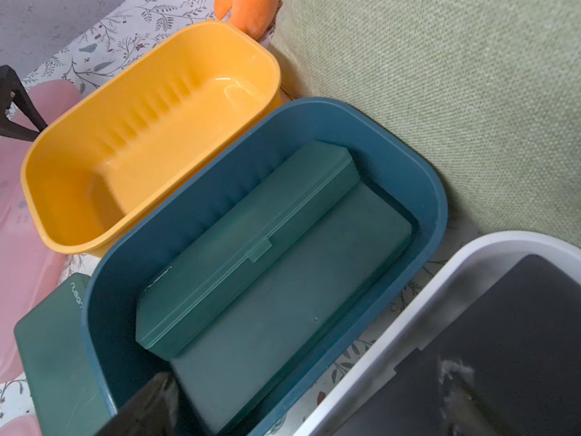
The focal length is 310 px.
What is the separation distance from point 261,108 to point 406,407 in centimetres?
22.7

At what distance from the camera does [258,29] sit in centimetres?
40.0

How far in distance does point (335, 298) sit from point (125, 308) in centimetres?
16.2

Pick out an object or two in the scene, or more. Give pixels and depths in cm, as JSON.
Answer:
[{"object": "teal tub", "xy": [418, 163], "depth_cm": 20.9}, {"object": "white tub", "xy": [348, 392], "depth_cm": 16.8}]

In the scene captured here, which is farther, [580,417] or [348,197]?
[348,197]

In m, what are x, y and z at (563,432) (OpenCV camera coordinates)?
(0.131, 0.096, 0.143)

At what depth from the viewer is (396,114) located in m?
0.215

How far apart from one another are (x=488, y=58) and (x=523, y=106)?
27mm

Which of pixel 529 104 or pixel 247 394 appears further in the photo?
pixel 247 394

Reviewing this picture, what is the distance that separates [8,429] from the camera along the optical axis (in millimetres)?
254

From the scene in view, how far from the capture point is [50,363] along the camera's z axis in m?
0.261

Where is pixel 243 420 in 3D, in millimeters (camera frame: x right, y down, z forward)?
(-31, 126, 213)

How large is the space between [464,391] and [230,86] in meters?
0.380

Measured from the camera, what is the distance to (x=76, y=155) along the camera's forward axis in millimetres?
350

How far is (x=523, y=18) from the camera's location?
125mm

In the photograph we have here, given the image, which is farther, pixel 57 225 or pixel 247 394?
pixel 57 225

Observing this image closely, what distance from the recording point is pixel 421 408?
6.38 inches

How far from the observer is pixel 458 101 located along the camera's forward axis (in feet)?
0.545
